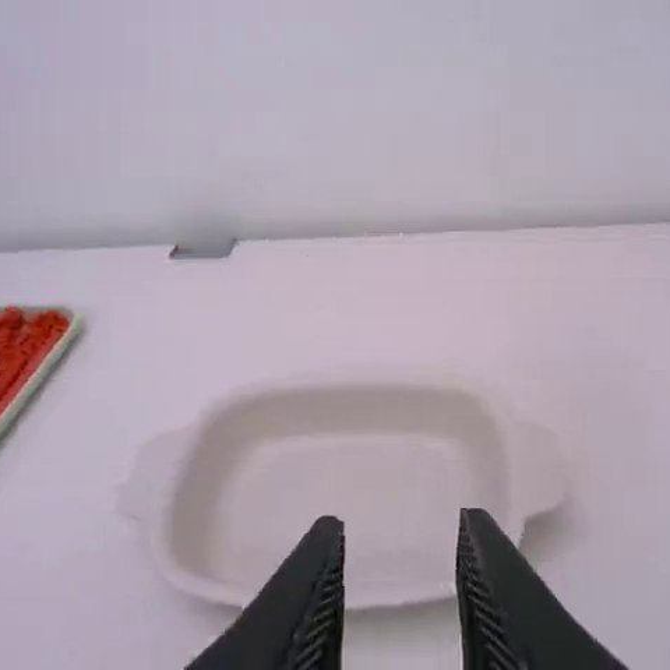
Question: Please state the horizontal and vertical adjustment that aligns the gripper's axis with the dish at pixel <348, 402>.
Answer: Left 3.5 centimetres and down 12.1 centimetres

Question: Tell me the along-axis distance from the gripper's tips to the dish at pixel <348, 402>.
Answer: 23.6 centimetres

